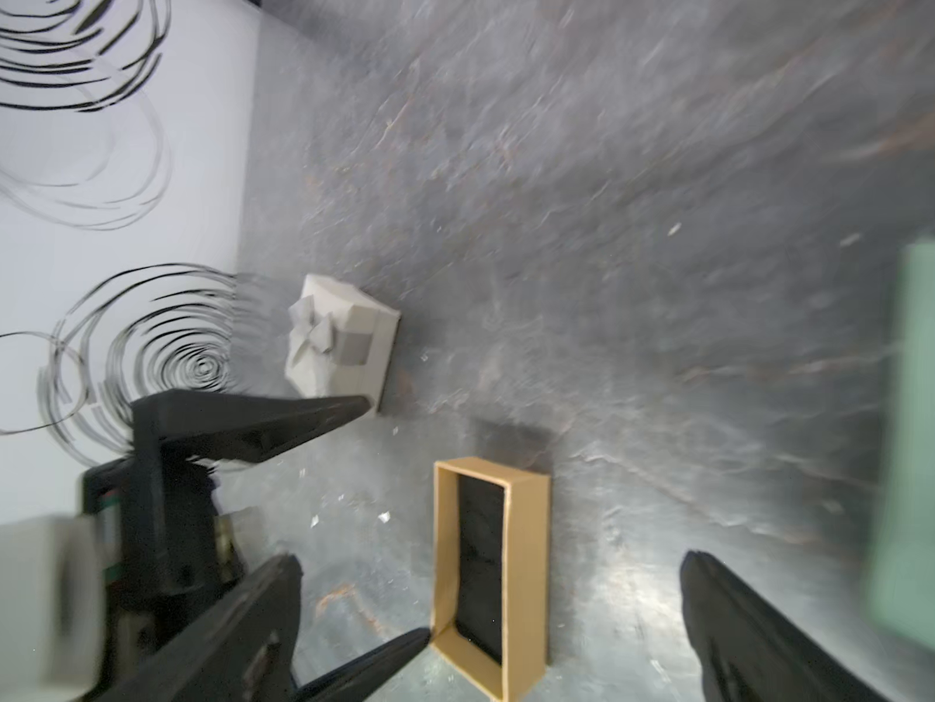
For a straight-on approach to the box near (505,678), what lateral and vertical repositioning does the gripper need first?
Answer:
Right: 4 millimeters and down: 81 millimeters.
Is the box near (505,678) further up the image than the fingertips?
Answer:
No.
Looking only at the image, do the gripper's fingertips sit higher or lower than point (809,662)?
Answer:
Higher.
